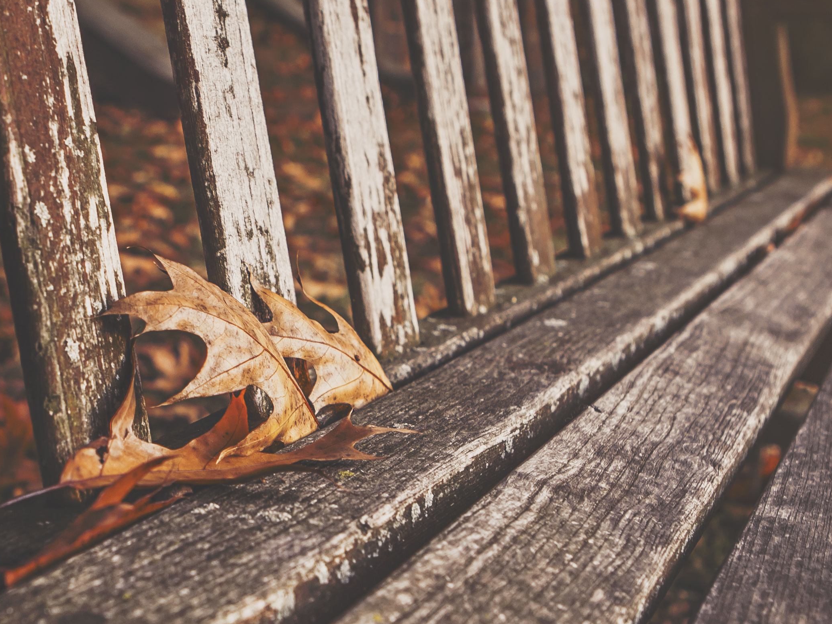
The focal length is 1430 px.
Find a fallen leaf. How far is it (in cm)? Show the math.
Location: (224, 348)
Edges: (154, 257), (311, 431)
Apparent span = √((311 - 154)² + (431 - 257)²) = 234 px
Real span ≈ 13.3 cm
Distance = focal length · real span / apparent span = 1430 · 13.3 / 234 = 81.3 cm
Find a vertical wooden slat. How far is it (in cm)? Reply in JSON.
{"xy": [39, 144], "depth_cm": 74.4}
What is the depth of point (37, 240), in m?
0.74
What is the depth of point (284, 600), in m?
0.63
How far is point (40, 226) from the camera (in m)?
0.74
